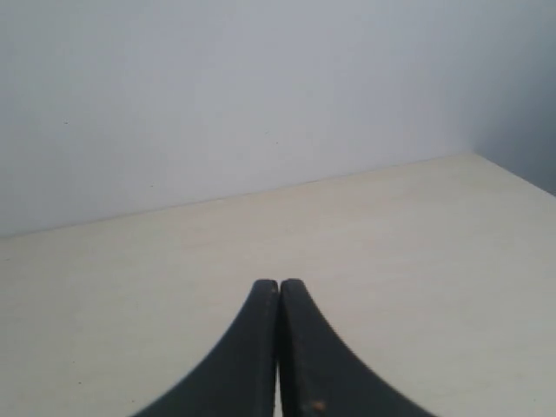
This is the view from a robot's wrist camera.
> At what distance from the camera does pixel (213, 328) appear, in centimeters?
42.0 cm
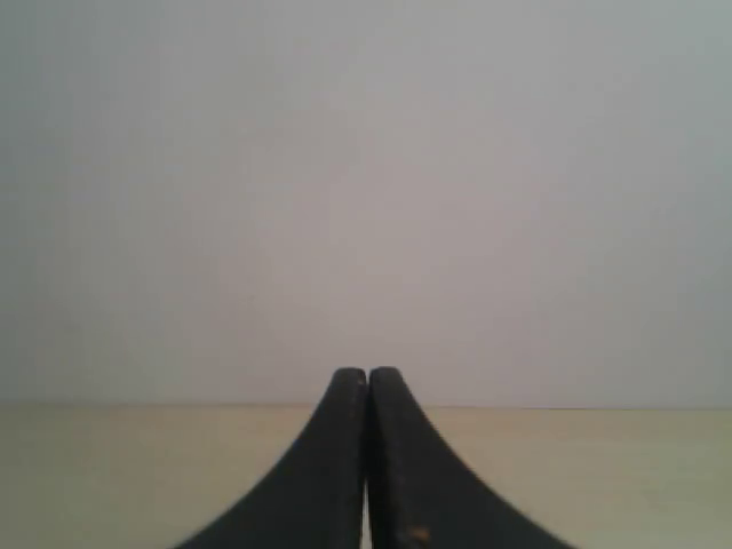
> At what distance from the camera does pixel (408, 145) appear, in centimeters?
55.1 cm
